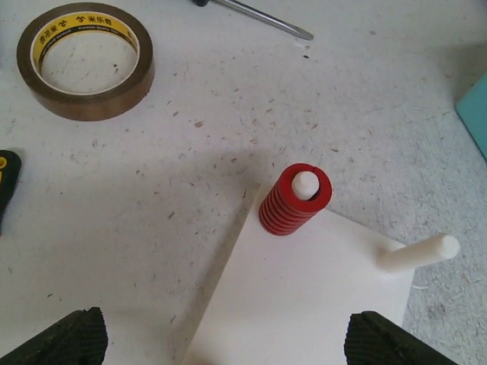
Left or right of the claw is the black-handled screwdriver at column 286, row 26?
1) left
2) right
2

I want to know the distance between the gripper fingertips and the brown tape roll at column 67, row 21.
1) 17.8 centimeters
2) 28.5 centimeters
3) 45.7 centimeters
2

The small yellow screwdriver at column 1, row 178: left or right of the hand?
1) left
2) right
1

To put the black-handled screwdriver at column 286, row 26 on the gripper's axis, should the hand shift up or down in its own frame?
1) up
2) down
1

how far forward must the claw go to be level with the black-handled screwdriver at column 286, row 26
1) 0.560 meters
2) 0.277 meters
2

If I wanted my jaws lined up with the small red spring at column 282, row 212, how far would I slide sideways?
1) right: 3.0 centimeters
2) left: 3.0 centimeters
1

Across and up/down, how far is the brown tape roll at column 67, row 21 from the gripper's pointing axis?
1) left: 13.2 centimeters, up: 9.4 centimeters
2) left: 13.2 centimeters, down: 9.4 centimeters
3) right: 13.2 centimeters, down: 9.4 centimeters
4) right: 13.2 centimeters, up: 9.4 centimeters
1

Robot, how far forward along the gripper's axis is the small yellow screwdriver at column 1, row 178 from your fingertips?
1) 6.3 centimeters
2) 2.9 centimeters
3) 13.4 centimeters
3

